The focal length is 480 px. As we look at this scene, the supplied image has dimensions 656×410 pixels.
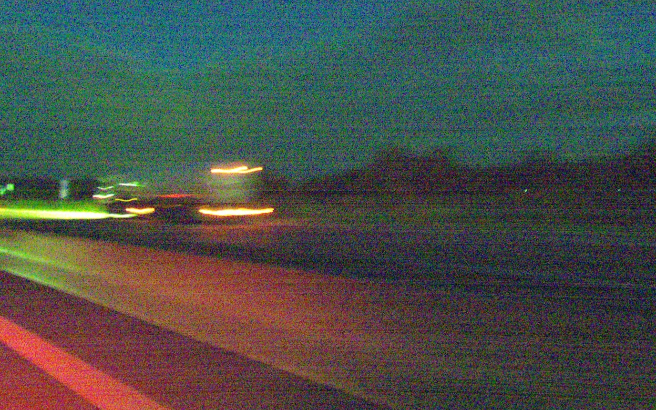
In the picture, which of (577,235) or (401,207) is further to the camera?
(401,207)

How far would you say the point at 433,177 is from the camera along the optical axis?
37.4m

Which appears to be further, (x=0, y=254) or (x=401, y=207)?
(x=401, y=207)

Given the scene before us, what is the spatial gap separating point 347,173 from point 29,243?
34.5 meters

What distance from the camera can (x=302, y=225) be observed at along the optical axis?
82.0 ft

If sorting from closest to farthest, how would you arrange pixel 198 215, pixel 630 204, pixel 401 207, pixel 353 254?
pixel 353 254, pixel 630 204, pixel 198 215, pixel 401 207

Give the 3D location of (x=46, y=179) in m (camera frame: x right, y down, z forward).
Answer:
(-33.34, -3.02, 55.78)

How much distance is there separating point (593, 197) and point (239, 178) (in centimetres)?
1795

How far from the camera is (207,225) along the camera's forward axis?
24.9 metres

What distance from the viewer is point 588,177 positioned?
26680mm

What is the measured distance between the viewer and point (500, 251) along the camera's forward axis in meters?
13.2

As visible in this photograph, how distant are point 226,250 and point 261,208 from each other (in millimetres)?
9641

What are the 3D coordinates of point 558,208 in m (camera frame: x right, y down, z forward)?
(11.45, 0.15, 23.79)

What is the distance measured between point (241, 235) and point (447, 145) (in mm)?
22358

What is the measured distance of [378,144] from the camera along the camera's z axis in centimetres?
3900

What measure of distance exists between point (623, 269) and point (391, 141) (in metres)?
28.8

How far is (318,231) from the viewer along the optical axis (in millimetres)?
20732

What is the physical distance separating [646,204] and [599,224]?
2350 millimetres

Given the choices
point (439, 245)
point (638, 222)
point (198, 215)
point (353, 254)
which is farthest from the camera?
point (198, 215)

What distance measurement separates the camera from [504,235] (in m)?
17.9

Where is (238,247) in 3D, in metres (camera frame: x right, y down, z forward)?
(-2.79, 1.28, 14.75)

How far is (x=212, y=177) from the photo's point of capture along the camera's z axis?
24726 mm

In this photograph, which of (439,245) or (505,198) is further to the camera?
(505,198)
